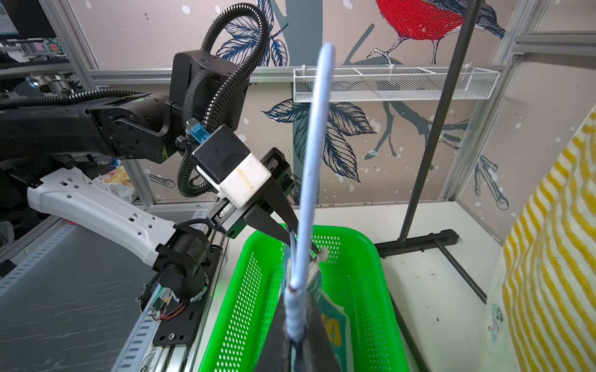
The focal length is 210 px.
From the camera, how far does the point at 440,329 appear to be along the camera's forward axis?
15.16 inches

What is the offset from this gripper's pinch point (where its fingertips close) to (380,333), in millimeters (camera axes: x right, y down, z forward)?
(128, 163, 225)

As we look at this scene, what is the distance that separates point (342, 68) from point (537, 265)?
18.17 inches

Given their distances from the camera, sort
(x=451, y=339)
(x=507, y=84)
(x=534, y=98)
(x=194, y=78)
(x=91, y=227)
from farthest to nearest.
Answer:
(x=507, y=84)
(x=534, y=98)
(x=451, y=339)
(x=91, y=227)
(x=194, y=78)

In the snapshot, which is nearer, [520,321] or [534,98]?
[520,321]

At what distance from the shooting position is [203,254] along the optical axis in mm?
398

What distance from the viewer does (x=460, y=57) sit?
31.7cm

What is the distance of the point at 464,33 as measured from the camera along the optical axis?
0.999 ft

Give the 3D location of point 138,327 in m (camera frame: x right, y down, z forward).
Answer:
(-0.300, 0.256, 0.397)

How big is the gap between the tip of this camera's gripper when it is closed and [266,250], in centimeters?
38.7

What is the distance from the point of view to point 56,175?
31.2 centimetres

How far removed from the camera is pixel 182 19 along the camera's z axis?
468mm

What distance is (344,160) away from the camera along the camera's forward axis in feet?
2.19

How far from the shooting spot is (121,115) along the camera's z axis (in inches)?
8.90

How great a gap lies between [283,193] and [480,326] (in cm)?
46.4

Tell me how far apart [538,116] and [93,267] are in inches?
43.31

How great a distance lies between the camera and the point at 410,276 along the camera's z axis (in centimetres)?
47.1

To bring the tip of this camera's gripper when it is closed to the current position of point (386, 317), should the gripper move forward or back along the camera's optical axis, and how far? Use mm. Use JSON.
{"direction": "forward", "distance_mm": 219}

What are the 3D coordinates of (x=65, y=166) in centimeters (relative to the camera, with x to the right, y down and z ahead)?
(-36.0, -2.4, 32.6)

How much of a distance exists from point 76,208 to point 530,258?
638mm

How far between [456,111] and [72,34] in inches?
38.01

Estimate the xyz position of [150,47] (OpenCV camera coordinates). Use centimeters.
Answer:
(-34.5, -29.9, 49.2)

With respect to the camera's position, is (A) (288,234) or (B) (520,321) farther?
(B) (520,321)

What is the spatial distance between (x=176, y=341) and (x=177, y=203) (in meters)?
0.42

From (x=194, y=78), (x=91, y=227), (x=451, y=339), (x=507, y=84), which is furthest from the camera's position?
(x=507, y=84)

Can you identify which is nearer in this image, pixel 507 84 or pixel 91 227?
pixel 91 227

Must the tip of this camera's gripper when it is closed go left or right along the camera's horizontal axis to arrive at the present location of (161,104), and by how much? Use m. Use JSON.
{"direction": "left", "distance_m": 0.158}
